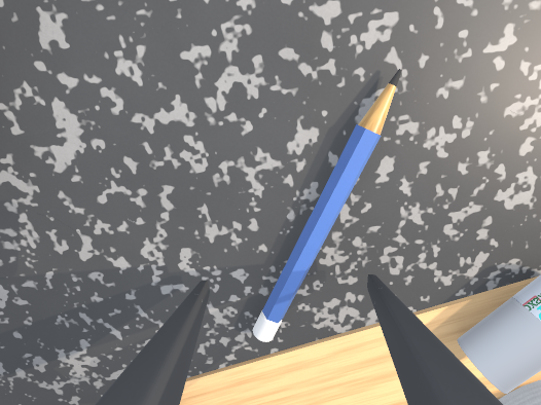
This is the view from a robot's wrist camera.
- What's the z-distance of the battery seen at 532,331 from the camera in inches? A rough figure will do. Tell me briefly.
- Roughly 5 inches.
- The pencil seen at 325,213 and the point at 347,313: which of them is farther from the lens? Answer in a sentence.
- The point at 347,313 is deeper.
- Estimate the distance between the camera and the point at 385,189. Use inches. A rough figure will do. Tell me briefly.
- Somewhere near 5 inches.
- The point at 104,257 is how far from the camera in inches? A rough figure will do. Tell me briefly.
- Estimated at 5 inches.
- Report the depth value at the point at 331,181. Use inches. A rough figure will do. Answer in a sentence.
- It's 5 inches away.
- What depth does the camera see the point at 375,164 at in inches? A rough figure will do. Answer in a sentence.
- It's about 5 inches away.
- depth of the point at 154,311
Use inches. A rough figure will do. Answer in a sentence.
- The point at 154,311 sits about 6 inches away.
